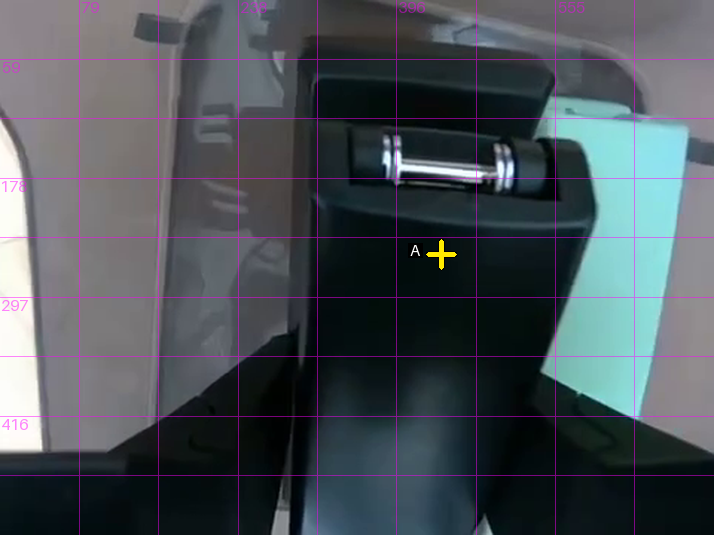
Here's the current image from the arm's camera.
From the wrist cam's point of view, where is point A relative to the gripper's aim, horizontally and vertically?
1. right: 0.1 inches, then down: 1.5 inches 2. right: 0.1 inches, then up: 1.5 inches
2

